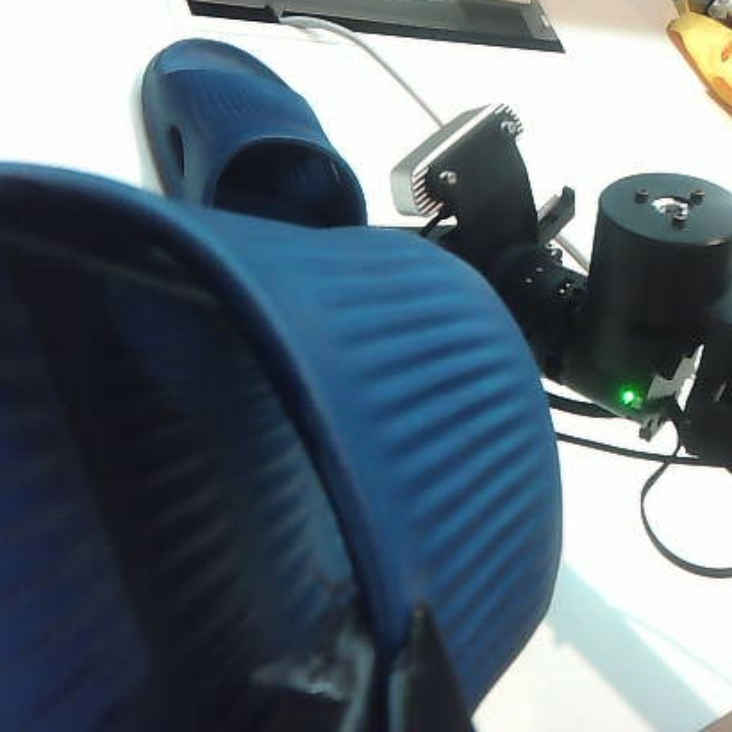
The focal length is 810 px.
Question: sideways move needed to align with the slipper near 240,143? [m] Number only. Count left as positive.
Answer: 0.12

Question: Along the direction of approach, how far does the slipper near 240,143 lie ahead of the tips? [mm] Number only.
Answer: 374

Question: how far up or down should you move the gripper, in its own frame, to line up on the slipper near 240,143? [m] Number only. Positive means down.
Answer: 0.06

